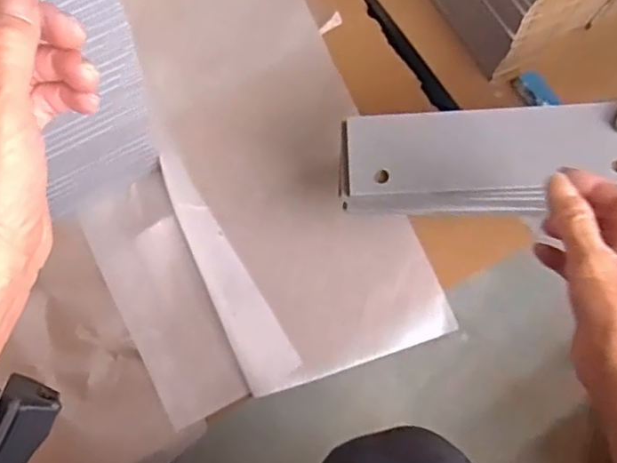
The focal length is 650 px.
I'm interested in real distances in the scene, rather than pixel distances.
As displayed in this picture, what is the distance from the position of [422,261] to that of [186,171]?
29.0 centimetres

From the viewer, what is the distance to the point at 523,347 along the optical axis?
86.5cm

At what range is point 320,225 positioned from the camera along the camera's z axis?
0.759 m

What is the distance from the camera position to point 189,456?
775 millimetres

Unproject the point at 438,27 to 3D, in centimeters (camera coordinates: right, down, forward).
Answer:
(16.9, -27.0, 86.5)

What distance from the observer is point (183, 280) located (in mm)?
710

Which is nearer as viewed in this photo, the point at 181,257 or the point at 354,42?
the point at 181,257

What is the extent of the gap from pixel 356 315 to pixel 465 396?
0.712ft

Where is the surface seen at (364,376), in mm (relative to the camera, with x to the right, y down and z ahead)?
(64, 170, 778)

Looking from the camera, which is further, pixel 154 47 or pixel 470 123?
pixel 154 47

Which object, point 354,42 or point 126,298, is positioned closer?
point 126,298

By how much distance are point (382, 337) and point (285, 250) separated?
14.5 centimetres

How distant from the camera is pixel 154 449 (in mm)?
631

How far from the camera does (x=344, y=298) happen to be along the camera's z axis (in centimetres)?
74.5

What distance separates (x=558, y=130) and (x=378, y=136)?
0.541 feet

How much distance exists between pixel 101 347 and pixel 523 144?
46.9cm

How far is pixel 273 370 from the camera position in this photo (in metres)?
0.686

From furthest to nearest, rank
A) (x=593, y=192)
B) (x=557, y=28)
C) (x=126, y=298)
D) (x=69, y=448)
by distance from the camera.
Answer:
(x=557, y=28) > (x=126, y=298) > (x=69, y=448) > (x=593, y=192)

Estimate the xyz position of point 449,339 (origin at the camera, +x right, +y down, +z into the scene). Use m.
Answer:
(0.180, 0.140, 0.868)

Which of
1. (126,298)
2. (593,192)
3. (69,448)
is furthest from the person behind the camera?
(126,298)

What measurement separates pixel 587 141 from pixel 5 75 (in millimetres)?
522

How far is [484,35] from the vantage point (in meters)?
0.841

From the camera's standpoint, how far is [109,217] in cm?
71.6
